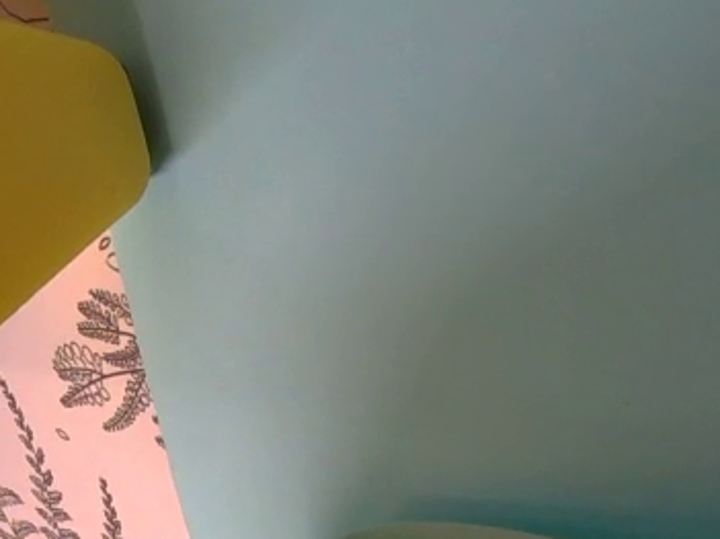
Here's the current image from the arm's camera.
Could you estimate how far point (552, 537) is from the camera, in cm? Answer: 6.8
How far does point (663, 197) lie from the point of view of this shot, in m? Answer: 0.057
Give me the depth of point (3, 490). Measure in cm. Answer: 14.3
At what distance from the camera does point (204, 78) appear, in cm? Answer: 7.9
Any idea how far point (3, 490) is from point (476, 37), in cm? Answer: 12.5
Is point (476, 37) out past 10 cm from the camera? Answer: No.
